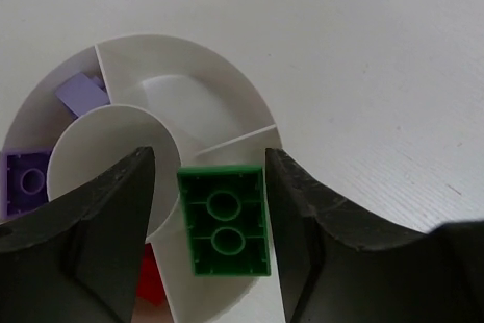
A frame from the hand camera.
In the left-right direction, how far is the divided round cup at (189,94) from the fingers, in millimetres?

left by 16mm

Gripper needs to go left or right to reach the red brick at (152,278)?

left

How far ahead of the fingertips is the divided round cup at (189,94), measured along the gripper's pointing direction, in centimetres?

10.6cm

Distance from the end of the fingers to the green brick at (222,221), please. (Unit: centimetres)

2.4cm

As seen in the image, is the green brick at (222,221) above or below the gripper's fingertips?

below

